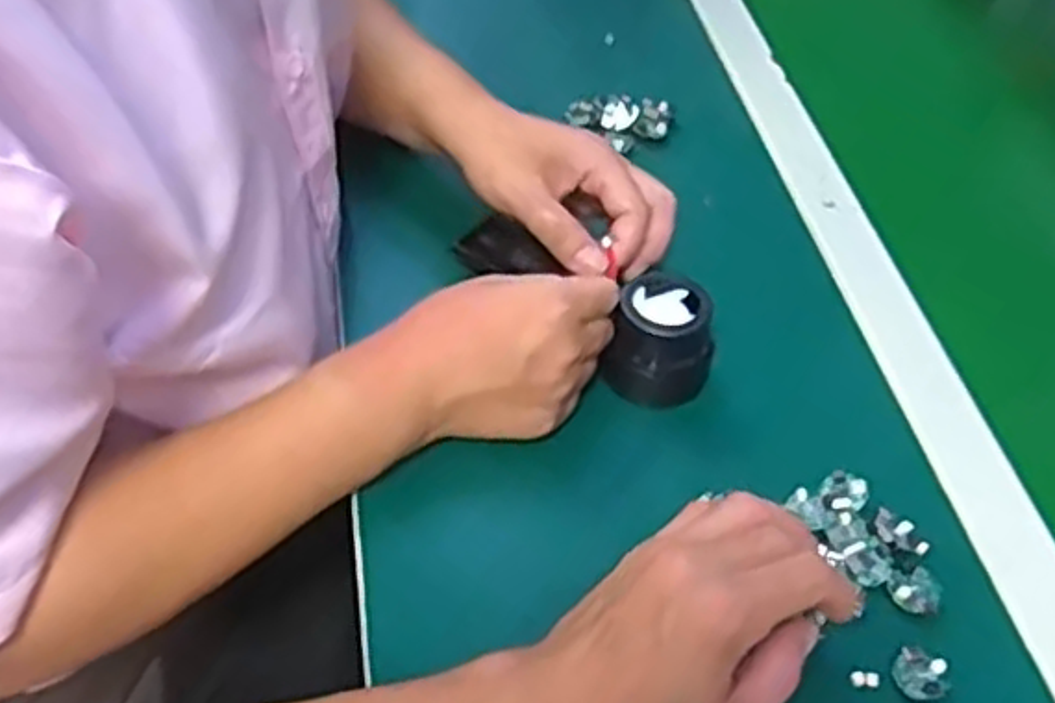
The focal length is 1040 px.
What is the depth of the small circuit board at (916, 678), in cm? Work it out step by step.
Edge pixels: (890, 674), (948, 674)
Real size ≈ 2.6 cm
Size in pixels = 948 - 890 = 58 px
Distance = focal length * real size / size in pixels = 1040 * 2.6 / 58 = 46.6 cm
